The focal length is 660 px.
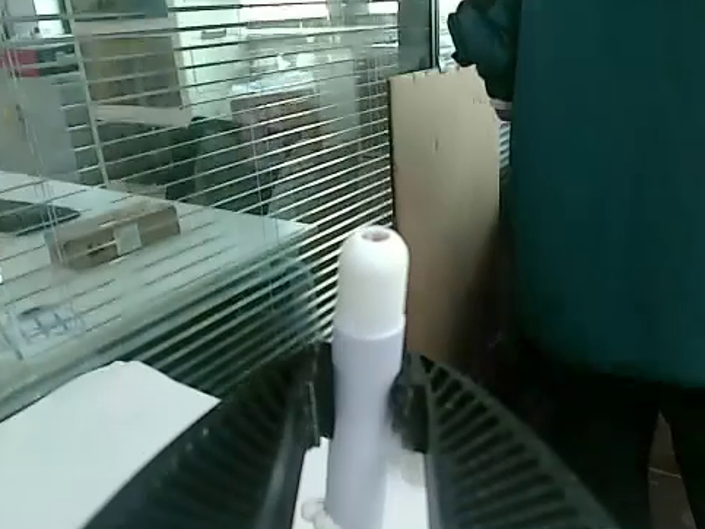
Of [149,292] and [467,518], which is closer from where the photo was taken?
[467,518]

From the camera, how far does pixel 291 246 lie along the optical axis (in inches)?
41.50

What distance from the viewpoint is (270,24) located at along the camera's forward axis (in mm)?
970

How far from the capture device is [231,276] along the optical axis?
97.0 centimetres

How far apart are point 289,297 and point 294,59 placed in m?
0.369

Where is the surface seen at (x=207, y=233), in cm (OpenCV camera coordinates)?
(-20.1, -4.4, 93.1)

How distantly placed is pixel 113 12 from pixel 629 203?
62.9 centimetres

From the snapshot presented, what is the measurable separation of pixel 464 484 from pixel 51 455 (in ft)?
2.009

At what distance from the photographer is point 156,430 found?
0.635 metres

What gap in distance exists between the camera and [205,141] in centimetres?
90.9

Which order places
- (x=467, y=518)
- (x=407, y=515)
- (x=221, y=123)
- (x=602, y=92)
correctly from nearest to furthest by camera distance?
(x=467, y=518), (x=407, y=515), (x=602, y=92), (x=221, y=123)

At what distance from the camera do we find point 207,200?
0.926 m

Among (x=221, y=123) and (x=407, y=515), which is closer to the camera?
(x=407, y=515)

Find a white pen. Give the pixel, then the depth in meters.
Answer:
[371, 313], 0.120 meters

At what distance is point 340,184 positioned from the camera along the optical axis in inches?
44.37

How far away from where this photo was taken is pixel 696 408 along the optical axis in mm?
787

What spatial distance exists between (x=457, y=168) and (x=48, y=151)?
84.6cm

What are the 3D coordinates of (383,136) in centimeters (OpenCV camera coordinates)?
(5.6, -23.4, 120.2)
